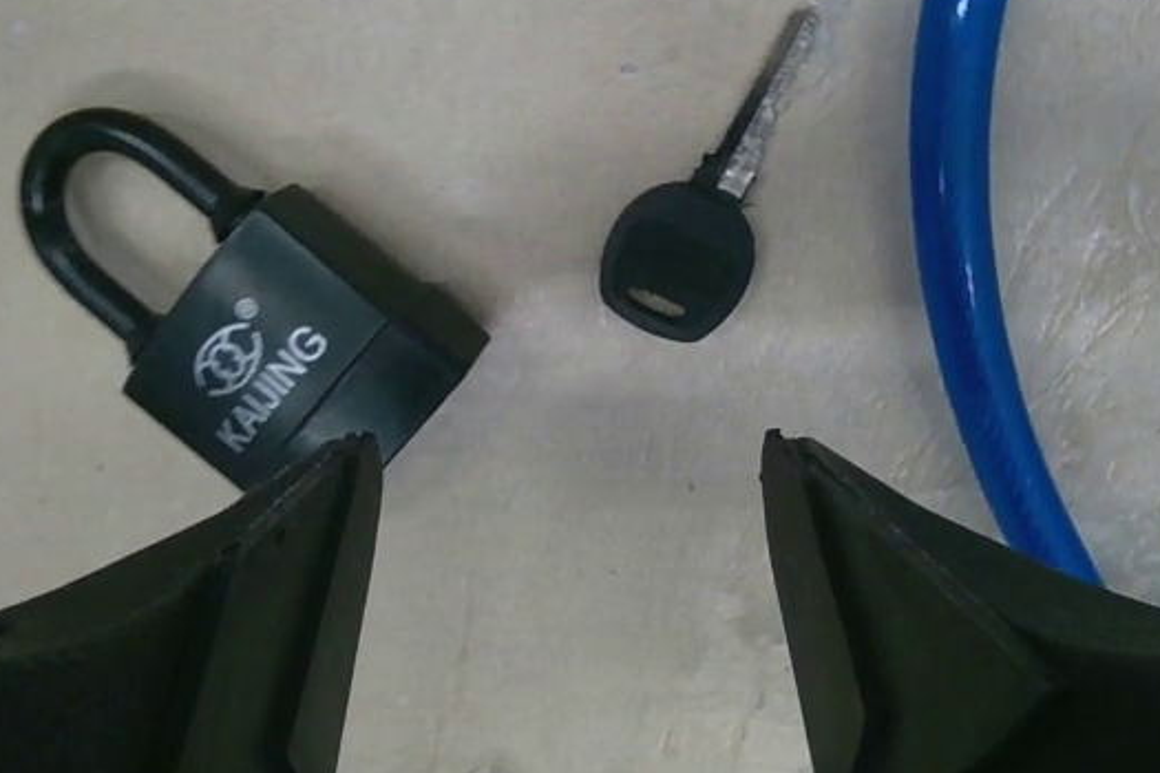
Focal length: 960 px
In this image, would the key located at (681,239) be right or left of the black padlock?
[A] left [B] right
B
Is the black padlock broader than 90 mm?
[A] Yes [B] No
B
